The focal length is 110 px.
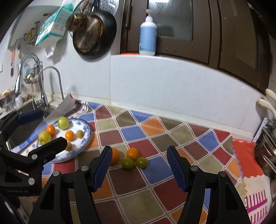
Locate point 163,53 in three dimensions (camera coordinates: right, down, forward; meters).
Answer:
(0.091, -0.252, 0.348)

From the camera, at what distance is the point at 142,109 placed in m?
0.408

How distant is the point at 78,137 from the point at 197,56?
1.671ft

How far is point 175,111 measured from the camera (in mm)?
379

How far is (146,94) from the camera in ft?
1.251

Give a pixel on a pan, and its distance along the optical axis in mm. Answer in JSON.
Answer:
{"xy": [92, 33], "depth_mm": 265}

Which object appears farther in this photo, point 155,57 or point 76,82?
point 76,82

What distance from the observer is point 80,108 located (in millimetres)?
474

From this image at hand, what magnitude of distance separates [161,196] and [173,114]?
28.3 cm

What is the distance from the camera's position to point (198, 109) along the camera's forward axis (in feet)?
1.131

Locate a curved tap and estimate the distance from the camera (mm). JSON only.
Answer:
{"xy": [59, 79], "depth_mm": 355}

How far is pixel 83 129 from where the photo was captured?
0.336 meters

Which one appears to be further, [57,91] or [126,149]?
[57,91]

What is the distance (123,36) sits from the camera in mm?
348

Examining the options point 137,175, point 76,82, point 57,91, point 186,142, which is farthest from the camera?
point 57,91

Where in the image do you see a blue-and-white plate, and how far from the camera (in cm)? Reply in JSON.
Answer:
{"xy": [86, 127], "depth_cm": 34.3}

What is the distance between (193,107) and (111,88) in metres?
0.330

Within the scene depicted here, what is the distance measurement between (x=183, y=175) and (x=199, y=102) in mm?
335

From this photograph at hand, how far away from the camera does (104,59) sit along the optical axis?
357mm

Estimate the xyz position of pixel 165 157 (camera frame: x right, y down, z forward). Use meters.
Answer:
(0.072, 0.107, 0.276)

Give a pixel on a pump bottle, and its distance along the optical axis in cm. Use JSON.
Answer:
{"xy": [147, 34], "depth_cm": 27.5}
